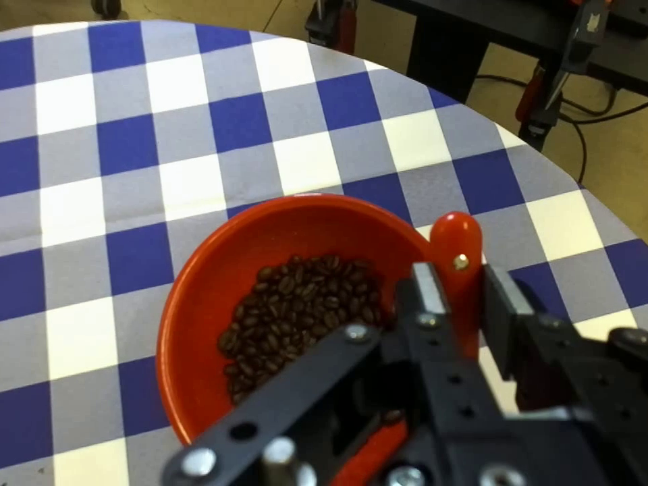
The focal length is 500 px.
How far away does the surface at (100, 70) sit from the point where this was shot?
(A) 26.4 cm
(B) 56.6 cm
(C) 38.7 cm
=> C
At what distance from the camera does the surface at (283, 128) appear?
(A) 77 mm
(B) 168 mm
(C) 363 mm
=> C
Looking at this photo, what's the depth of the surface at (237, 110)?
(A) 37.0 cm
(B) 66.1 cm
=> A
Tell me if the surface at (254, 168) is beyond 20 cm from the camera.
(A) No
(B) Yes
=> B
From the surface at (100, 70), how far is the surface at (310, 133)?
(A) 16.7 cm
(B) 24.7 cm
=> A
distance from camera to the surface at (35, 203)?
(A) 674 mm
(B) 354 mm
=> B
